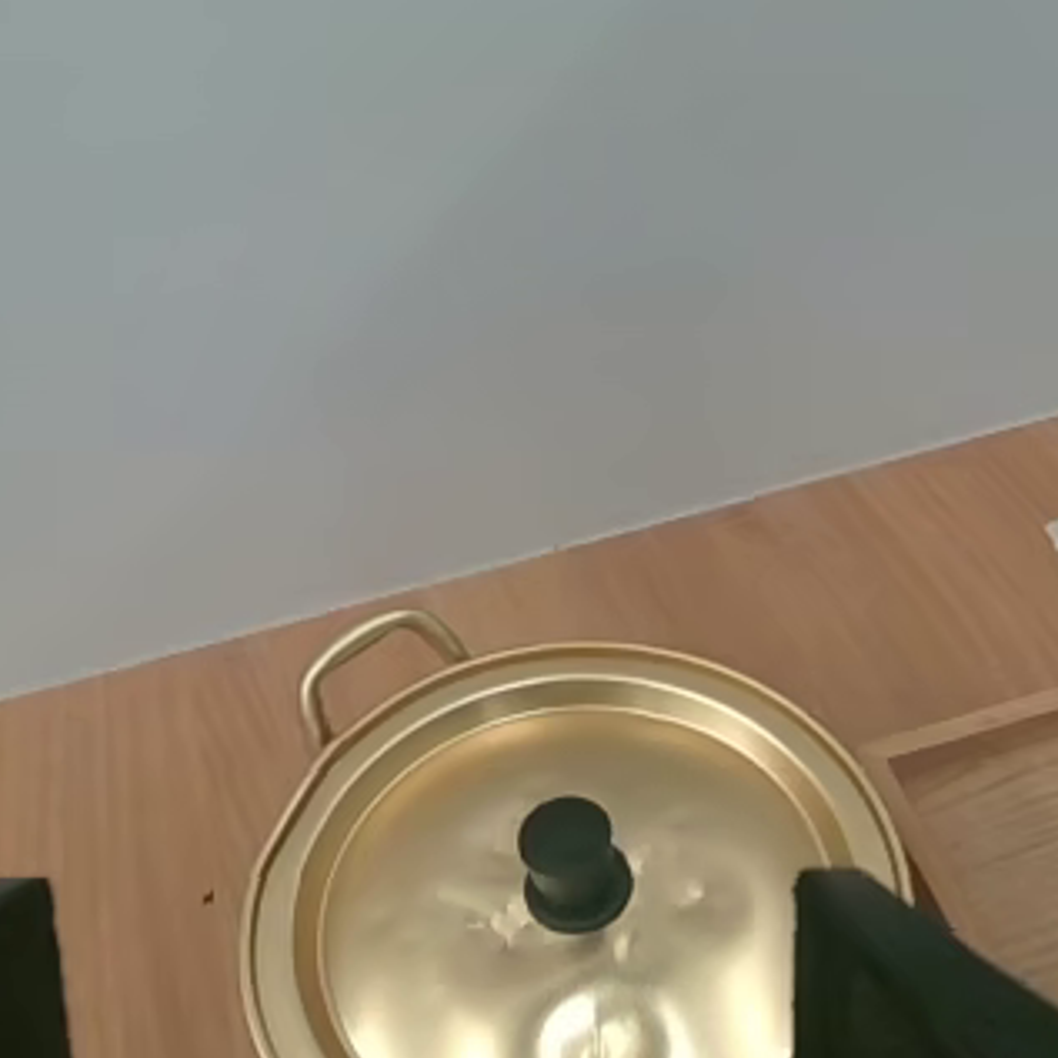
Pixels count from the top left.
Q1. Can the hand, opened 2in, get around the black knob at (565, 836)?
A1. Yes.

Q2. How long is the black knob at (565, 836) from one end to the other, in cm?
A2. Approx. 3.3cm.

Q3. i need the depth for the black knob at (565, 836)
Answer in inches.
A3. Approx. 12.4in.

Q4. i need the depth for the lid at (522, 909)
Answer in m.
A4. Approx. 0.328m.

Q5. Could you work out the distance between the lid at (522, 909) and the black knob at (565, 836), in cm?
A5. Approx. 2.8cm.

